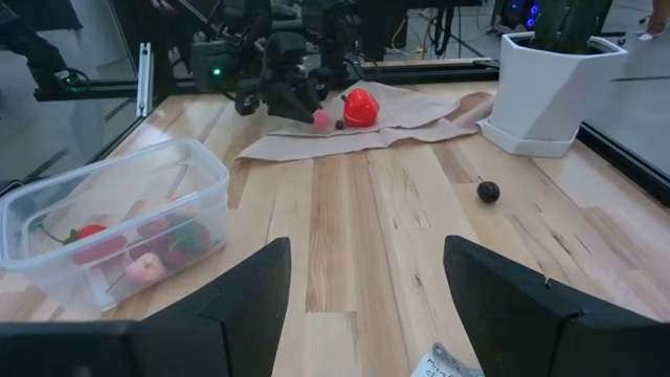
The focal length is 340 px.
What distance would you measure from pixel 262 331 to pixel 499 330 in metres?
0.05

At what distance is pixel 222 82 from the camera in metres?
0.54

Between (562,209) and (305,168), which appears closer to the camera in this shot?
(562,209)

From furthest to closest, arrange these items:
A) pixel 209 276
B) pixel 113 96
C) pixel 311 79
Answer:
pixel 113 96 > pixel 311 79 > pixel 209 276

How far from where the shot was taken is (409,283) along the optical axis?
0.31m

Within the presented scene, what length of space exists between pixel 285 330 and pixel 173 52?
26.80 inches

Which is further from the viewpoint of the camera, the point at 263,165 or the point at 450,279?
the point at 263,165

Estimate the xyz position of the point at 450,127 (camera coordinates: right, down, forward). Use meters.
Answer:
(0.186, -0.103, 0.547)

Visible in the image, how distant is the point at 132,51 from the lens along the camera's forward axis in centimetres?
67.5

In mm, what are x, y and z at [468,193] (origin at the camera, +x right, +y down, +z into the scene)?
(164, 2, 419)

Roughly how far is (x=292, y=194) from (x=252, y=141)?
0.17 meters

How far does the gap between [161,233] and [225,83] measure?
34.1 centimetres

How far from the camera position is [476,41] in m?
4.58

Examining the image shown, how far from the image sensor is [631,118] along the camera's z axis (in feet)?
8.03

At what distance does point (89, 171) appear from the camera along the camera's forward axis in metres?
0.33

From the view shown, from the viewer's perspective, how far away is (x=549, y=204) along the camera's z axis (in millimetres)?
395

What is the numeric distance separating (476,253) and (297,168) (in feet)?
1.33

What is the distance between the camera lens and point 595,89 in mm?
416

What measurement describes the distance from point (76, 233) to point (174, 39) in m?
0.54

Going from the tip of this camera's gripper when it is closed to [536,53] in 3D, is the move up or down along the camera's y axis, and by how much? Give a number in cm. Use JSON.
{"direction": "up", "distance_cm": 18.7}

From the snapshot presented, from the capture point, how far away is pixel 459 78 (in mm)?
755

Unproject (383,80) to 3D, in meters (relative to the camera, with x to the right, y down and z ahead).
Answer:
(0.107, -0.248, 0.756)

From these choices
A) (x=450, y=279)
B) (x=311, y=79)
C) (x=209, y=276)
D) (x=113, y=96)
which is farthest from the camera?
(x=113, y=96)

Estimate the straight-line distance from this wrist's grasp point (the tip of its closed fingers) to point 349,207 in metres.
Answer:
0.30

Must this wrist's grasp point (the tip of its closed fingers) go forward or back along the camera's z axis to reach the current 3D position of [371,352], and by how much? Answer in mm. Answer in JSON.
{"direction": "forward", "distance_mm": 153}

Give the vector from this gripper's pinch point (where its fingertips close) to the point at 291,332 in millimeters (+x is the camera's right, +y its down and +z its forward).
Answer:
(-47, 97, 168)

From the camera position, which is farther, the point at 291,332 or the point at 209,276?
the point at 209,276
